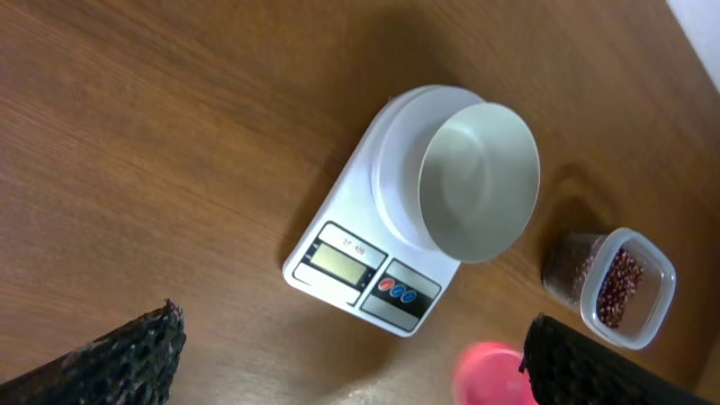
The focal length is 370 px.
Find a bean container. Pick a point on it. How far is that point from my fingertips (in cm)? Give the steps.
Where the fingertips would meet: pixel (356, 332), depth: about 9.5 cm
Bean container: pixel (631, 266), depth: about 44.7 cm
Forward = object depth - fingertip depth = 44.7 - 9.5 = 35.2 cm
Right of the fingertips: about 33.6 cm
Down from the fingertips: about 4.4 cm
Total distance = sqrt(forward^2 + right^2 + down^2) = sqrt(35.2^2 + 33.6^2 + 4.4^2) = 48.9 cm
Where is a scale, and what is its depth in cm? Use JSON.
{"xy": [366, 262], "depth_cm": 31.6}
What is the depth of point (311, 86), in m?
0.292
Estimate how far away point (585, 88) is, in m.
0.434
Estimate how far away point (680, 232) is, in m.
0.585
